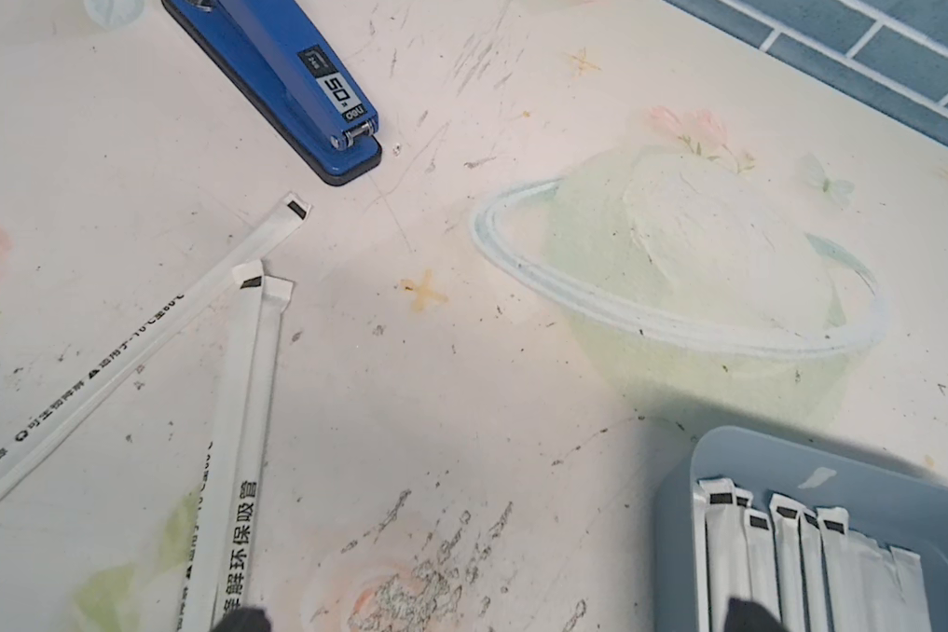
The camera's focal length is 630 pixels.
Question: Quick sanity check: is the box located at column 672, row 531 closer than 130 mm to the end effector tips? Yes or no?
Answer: No

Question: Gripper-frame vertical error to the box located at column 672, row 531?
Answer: Down 126 mm

